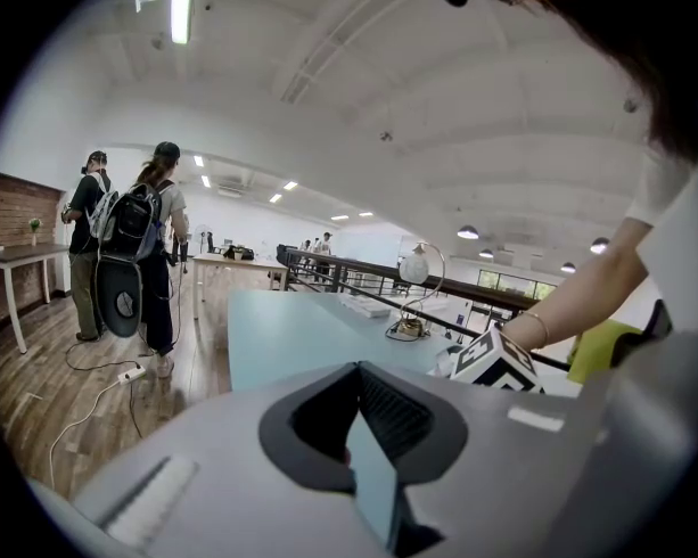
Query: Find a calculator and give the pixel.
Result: I can't spot any calculator.
